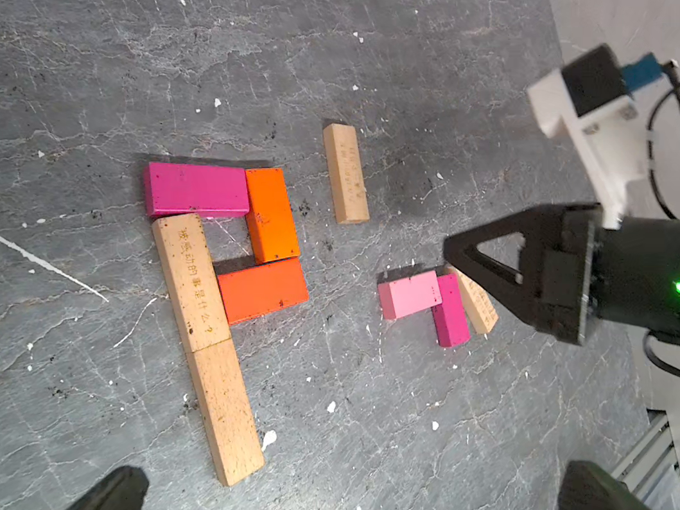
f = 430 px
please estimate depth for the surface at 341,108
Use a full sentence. Seen from the camera, the surface at 341,108 lies at a depth of 374 mm.
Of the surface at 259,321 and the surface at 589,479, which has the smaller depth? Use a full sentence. Comparing the surface at 259,321 with the surface at 589,479, the nearer to the camera is the surface at 589,479.
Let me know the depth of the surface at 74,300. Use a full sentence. The z-distance from the camera to the surface at 74,300 is 232 mm.
